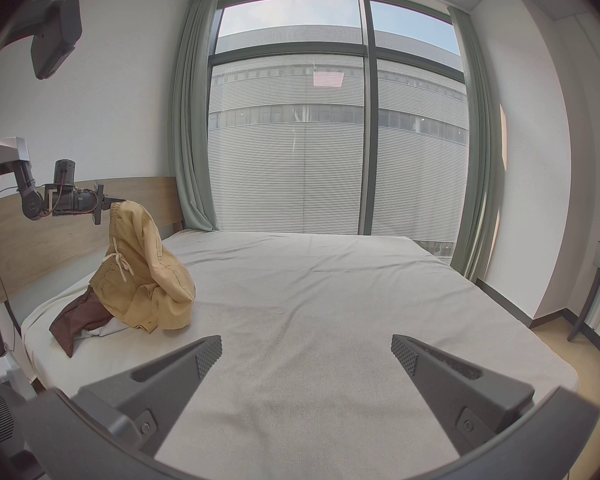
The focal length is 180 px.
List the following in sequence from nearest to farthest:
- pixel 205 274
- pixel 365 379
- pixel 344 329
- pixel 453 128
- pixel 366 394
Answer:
pixel 366 394 → pixel 365 379 → pixel 344 329 → pixel 205 274 → pixel 453 128

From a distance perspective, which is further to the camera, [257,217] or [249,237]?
[257,217]

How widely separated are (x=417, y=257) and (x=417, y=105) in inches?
51.59

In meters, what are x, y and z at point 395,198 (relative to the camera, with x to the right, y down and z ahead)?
(0.785, -0.347, 1.392)

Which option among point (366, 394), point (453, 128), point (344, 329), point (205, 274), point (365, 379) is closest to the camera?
point (366, 394)

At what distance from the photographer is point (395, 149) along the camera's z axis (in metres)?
1.290

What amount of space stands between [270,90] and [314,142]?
0.623 meters

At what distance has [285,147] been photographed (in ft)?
4.780

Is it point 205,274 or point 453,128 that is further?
point 453,128

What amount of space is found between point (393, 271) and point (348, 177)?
969 mm

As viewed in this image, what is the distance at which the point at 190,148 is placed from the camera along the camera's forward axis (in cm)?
129.1

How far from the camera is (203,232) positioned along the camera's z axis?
55.46 inches

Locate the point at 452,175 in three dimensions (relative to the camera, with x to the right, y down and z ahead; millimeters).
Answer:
(1347, -581, 1280)

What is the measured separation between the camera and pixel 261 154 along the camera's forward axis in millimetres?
1481

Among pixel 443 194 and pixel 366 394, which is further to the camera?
pixel 443 194

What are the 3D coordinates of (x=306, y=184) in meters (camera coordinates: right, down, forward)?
(0.053, -0.475, 1.527)

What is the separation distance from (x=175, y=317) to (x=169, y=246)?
87.4 centimetres

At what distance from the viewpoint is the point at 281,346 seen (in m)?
0.404

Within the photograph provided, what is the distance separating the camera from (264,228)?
1631 millimetres

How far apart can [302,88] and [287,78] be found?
0.168 metres

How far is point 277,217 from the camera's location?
1.606 m

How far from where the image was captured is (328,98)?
1320 millimetres

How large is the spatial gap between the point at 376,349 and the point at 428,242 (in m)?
1.487
